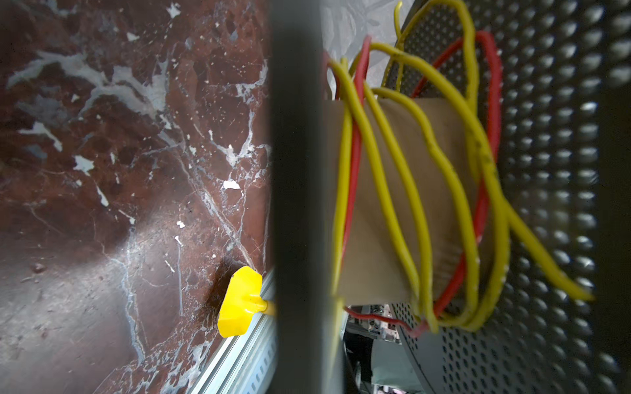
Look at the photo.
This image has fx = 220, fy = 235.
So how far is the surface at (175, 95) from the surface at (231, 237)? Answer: I get 15.3 cm.
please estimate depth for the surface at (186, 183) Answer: Looks like 21.2 cm.
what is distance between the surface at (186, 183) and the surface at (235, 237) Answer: approx 9.2 cm
